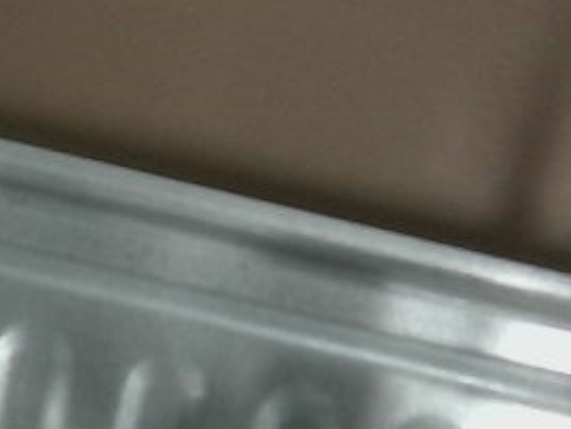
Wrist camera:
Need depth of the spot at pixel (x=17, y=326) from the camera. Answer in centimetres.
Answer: 13.9 centimetres
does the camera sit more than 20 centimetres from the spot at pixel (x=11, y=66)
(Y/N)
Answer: N
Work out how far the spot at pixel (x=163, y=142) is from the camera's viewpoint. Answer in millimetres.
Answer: 140 millimetres
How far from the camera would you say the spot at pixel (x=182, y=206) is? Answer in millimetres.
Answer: 135 millimetres
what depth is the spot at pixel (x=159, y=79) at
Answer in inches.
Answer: 5.5 inches
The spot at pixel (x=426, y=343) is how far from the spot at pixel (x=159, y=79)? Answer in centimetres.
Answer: 5.4 centimetres
